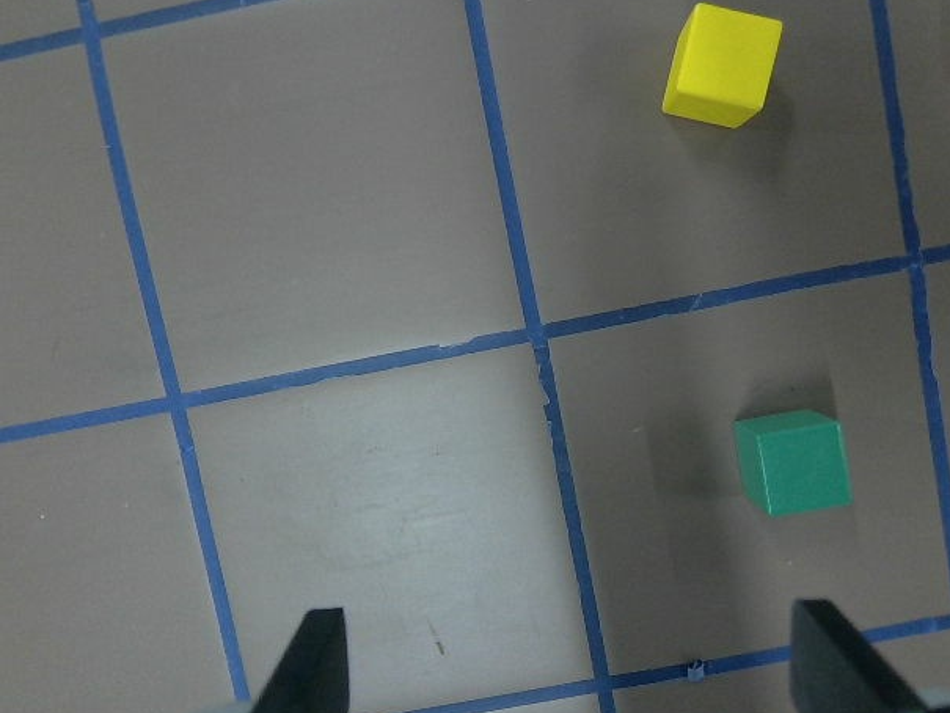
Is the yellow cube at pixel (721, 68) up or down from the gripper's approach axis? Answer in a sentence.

For pointing at the yellow cube at pixel (721, 68), the required vertical shift in the tool frame is up.

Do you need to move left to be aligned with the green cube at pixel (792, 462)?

nope

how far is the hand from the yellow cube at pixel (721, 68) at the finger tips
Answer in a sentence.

The straight-line distance between the gripper tips and the yellow cube at pixel (721, 68) is 0.340 m.

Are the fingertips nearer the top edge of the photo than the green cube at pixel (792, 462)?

Nope.

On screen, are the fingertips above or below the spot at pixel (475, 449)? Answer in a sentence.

In the camera image, the fingertips are below the spot at pixel (475, 449).

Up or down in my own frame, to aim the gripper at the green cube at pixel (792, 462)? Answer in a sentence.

To aim directly at the green cube at pixel (792, 462), the end effector must shift, in its own frame, down.

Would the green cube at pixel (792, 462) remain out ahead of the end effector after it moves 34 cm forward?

nope

